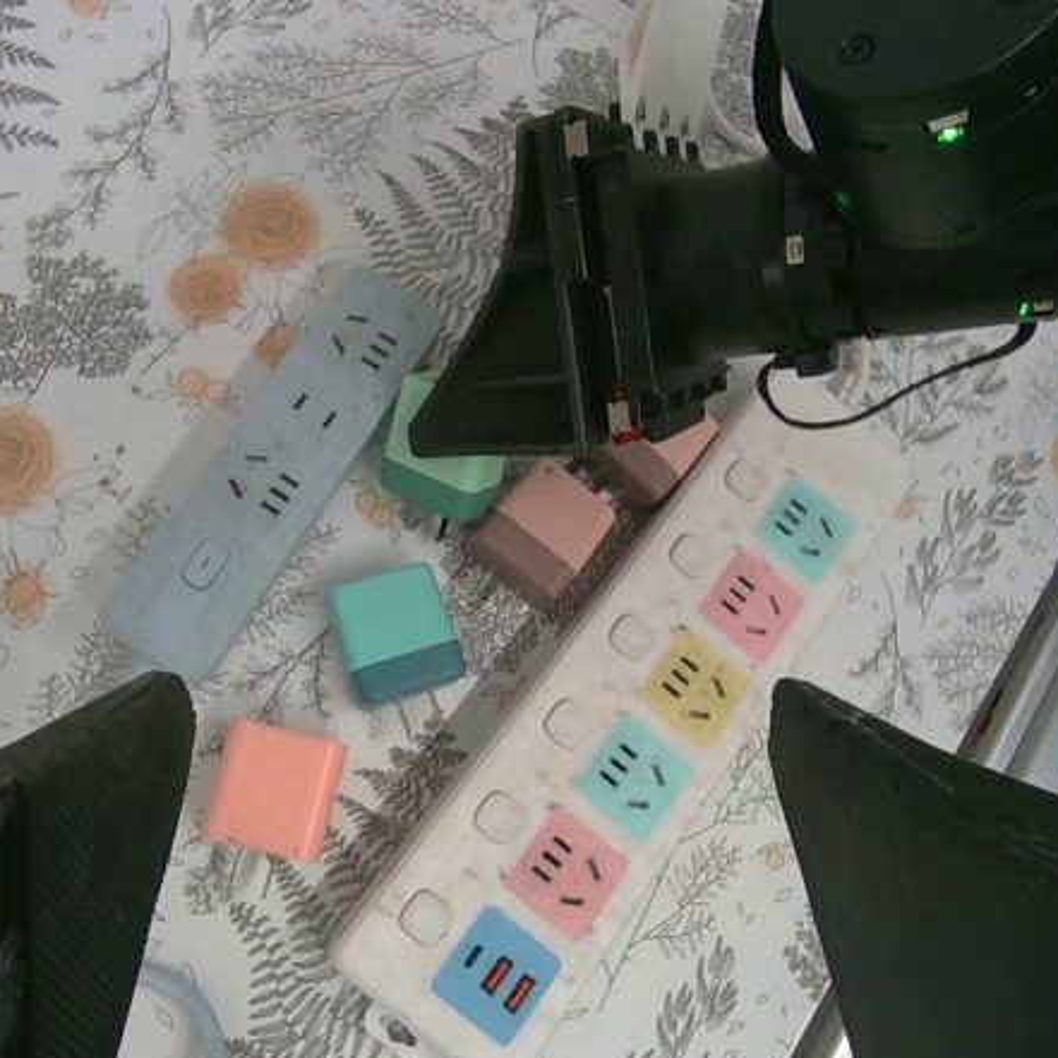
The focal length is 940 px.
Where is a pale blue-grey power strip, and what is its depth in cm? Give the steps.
Pixel: (214, 557)
Edges: (144, 655), (405, 290)
Size in pixels = sqrt((405 - 144)^2 + (655 - 290)^2) = 449 px
Actual size: about 17.2 cm
Depth = focal length * actual size / size in pixels = 940 * 17.2 / 449 = 36.0 cm
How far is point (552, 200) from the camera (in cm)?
27.4
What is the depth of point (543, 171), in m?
0.274
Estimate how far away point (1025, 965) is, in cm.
7.8
